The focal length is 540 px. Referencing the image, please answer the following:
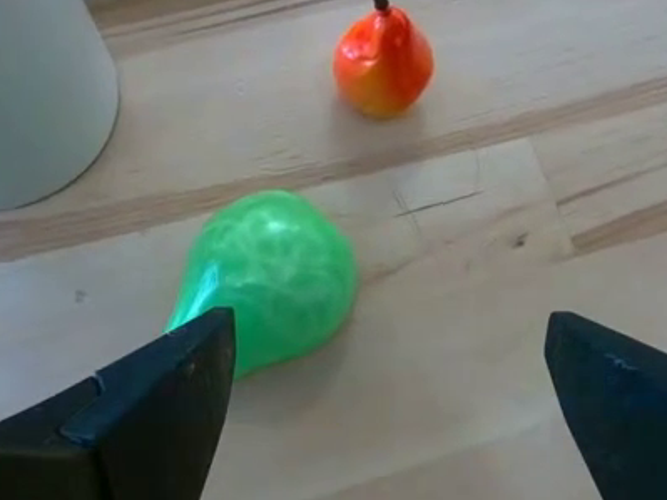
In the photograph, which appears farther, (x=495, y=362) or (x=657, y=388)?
(x=495, y=362)

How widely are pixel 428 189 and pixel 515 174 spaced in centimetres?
3.0

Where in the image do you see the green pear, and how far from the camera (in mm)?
(264, 281), 146 mm

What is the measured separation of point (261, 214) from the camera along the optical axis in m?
0.155

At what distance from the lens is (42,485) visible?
0.164 feet

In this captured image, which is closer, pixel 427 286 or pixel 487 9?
pixel 427 286

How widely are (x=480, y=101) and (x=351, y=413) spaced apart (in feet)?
0.368

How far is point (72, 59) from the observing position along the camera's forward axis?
14.2cm

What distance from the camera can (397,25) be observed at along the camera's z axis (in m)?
0.154

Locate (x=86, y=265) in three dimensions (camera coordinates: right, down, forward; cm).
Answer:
(-7.4, 0.4, 16.2)

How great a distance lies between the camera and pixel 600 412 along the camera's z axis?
0.086m

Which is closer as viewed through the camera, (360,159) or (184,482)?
(184,482)

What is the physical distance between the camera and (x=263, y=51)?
0.185 m

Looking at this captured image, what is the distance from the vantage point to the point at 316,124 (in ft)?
0.587

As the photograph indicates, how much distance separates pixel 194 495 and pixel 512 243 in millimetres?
123

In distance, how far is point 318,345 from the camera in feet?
0.522

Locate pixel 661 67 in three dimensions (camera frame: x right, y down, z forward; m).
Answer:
(0.119, -0.066, 0.194)
